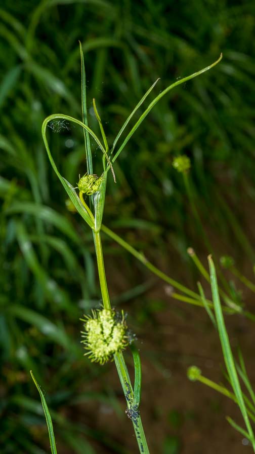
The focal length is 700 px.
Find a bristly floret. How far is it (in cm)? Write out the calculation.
Pixel: (104, 334)
Endpoints: (98, 362), (109, 309)
Apparent size = √((109 − 98)² + (362 − 309)²) = 54 px
Physical size ≈ 2.2 cm
Distance from the camera = focal length × physical size ÷ apparent size = 700 × 2.2 ÷ 54 = 28.5 cm
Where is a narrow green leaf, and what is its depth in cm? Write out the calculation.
Pixel: (85, 115)
Endpoints: (80, 41), (90, 174)
Apparent size = √((90 − 80)² + (174 − 41)²) = 133 px
Physical size ≈ 5.6 cm
Distance from the camera = focal length × physical size ÷ apparent size = 700 × 5.6 ÷ 133 = 29.5 cm
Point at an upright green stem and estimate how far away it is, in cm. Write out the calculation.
Pixel: (101, 270)
Endpoints: (96, 231), (107, 308)
Apparent size = √((107 − 96)² + (308 − 231)²) = 78 px
Physical size ≈ 3.1 cm
Distance from the camera = focal length × physical size ÷ apparent size = 700 × 3.1 ÷ 78 = 27.8 cm
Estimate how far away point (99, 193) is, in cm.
28.7
